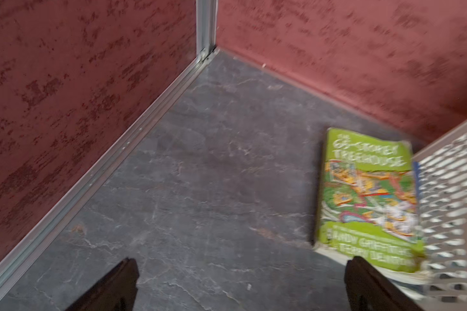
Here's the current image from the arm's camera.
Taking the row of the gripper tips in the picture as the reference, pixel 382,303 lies below it.
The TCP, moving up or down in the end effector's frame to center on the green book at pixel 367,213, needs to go 12 cm down.
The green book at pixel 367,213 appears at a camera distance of 30 cm.
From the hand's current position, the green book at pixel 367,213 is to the right.
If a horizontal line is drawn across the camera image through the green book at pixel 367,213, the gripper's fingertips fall below it.
